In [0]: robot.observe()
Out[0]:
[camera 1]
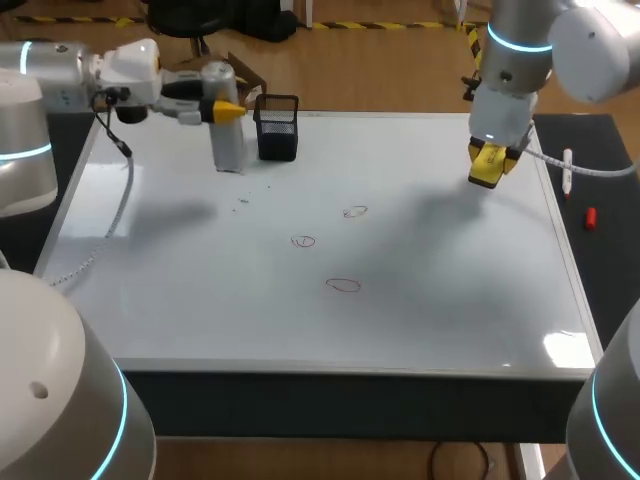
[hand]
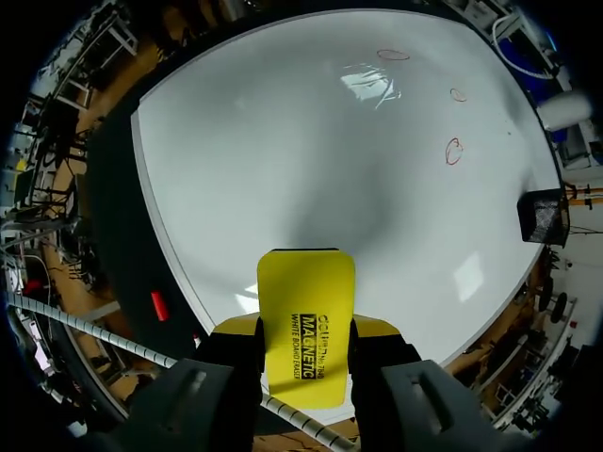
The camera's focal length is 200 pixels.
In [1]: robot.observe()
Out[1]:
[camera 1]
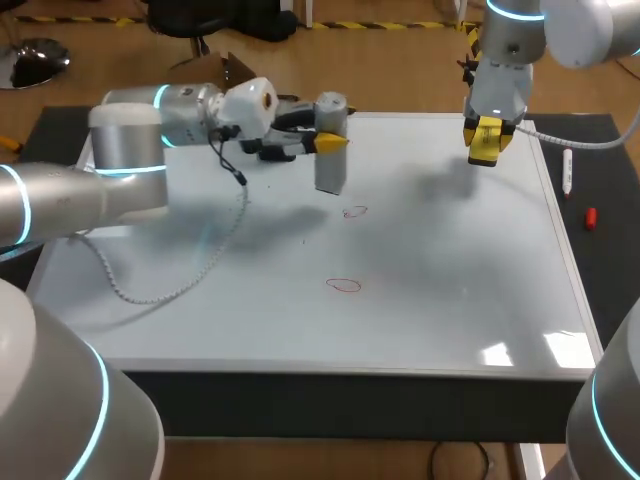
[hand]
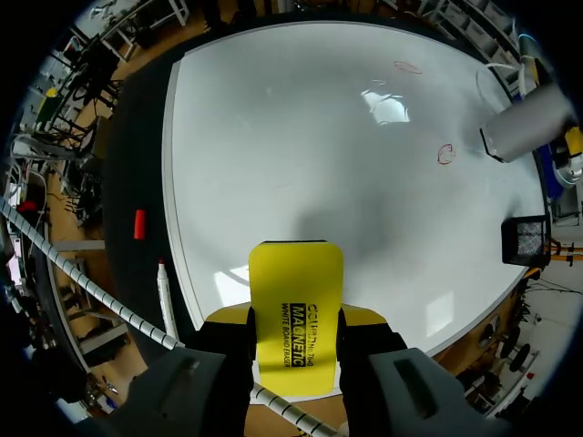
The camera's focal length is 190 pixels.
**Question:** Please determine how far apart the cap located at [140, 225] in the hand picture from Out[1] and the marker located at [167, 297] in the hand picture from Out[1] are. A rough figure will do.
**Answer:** 97 mm.

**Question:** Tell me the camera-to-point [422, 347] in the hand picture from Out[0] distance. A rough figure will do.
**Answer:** 188 mm.

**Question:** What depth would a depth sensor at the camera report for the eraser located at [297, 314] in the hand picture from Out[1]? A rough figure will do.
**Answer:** 88 mm.

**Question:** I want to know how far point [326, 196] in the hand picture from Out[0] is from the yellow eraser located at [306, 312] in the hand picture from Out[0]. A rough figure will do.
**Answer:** 121 mm.

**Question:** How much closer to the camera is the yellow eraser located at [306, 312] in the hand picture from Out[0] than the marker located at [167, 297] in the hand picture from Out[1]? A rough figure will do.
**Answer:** 96 mm.

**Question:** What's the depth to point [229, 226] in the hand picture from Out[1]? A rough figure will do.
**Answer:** 187 mm.

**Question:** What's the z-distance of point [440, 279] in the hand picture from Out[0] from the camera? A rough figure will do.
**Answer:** 185 mm.

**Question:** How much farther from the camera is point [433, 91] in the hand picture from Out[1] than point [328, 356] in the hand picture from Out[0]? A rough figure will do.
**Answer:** 105 mm.

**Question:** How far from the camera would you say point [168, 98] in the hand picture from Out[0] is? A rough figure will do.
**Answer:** 181 mm.

